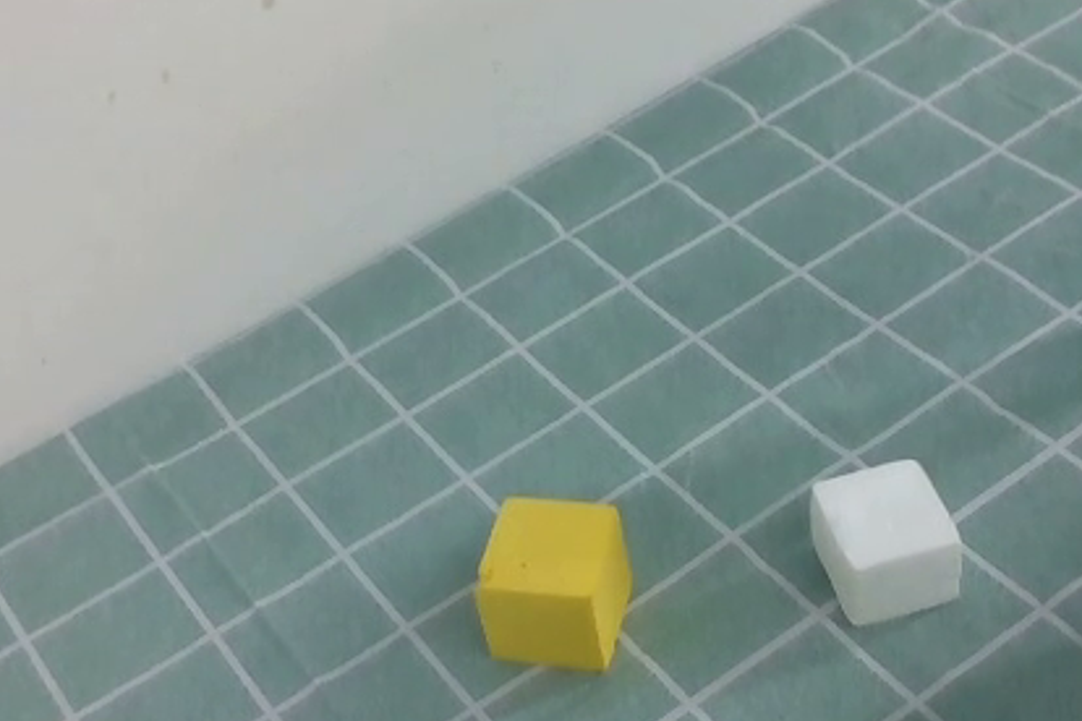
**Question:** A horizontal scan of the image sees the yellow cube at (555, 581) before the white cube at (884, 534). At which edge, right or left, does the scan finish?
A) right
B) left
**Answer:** A

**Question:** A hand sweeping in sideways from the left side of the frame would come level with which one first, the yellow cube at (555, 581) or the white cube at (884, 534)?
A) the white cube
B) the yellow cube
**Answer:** B

